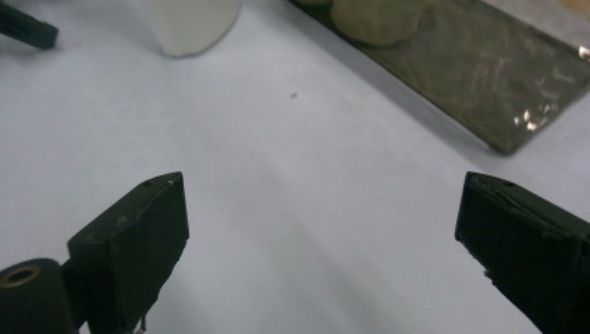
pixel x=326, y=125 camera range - 22 cm
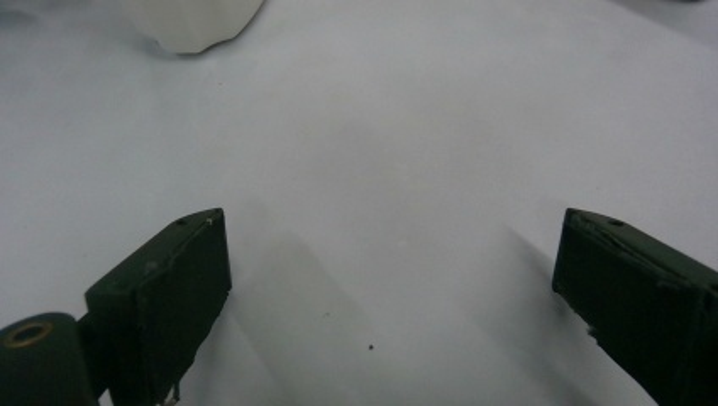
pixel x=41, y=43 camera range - 15 cm
